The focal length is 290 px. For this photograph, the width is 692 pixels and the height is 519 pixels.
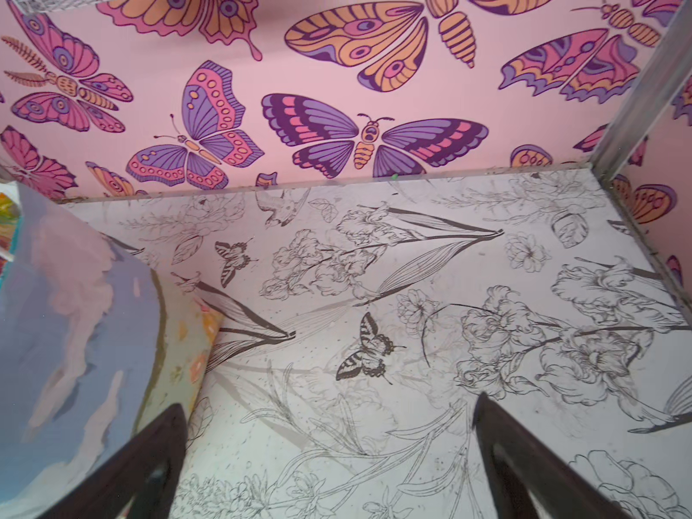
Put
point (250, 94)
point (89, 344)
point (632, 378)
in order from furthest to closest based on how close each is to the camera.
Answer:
point (250, 94)
point (632, 378)
point (89, 344)

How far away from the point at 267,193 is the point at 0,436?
1.541ft

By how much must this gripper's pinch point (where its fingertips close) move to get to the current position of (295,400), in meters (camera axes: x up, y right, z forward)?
(-0.109, -0.055, 0.255)

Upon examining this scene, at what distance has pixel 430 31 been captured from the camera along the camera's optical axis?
398 millimetres

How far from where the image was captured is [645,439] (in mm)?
303

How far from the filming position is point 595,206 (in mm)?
460

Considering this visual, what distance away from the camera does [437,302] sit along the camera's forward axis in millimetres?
401

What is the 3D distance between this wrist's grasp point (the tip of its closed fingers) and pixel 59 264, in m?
0.195

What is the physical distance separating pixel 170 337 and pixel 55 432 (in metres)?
0.108

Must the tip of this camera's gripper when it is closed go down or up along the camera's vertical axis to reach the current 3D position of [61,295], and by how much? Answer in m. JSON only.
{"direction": "up", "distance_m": 0.028}

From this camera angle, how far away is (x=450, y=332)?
377 millimetres

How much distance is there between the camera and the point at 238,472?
315 millimetres

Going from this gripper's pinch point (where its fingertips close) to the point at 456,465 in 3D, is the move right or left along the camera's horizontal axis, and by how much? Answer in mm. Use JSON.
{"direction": "right", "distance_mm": 115}

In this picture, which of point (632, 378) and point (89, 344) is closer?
point (89, 344)

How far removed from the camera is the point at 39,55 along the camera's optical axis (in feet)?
1.393

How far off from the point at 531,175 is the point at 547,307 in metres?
0.235

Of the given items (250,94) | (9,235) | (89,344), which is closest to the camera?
(89,344)

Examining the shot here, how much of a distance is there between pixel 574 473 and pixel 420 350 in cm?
30.8

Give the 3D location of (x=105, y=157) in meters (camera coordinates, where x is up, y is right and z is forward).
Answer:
(0.195, -0.492, 0.566)

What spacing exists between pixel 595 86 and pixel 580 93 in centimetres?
1.8

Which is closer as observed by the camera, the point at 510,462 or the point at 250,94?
the point at 510,462

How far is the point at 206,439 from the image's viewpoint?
336 mm

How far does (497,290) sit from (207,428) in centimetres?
39.8

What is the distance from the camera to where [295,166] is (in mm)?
569

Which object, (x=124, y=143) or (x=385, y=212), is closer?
(x=385, y=212)

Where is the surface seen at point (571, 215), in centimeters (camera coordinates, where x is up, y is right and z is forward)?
(6.3, 33.5, 45.7)

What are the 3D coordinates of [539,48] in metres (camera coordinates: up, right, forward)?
(0.272, 0.265, 0.412)
